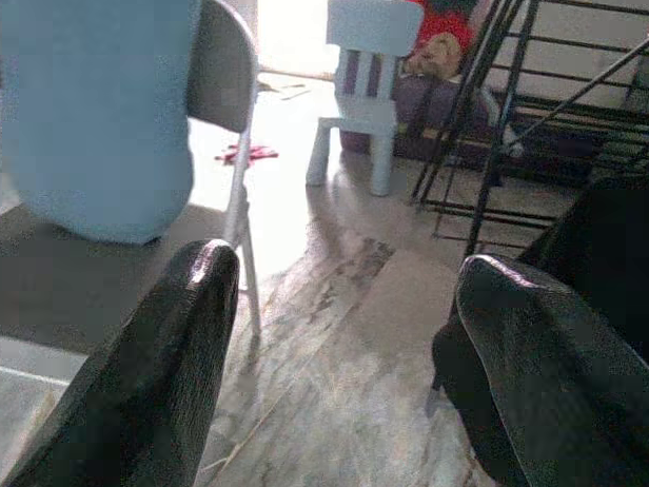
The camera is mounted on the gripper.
Quick sanity check: the spot at (92,140) more than 37 centimetres out from the camera? Reply YES or NO.
YES

What's the depth of the spot at (530,431) in this frame? Use centimeters.
approximately 7.3 centimetres

Please give distance of the spot at (530,431) from the spot at (90,162). Use centimeters.
approximately 64.7 centimetres

Does the camera see the spot at (617,338) at a greater distance than the spot at (77,24)? Reply YES or NO.
NO

Quick one: depth of the spot at (90,162)? Use centimeters.
approximately 59.1 centimetres

Distance, the spot at (528,424) to the spot at (92,140)? Use centimeters.
approximately 64.3 centimetres

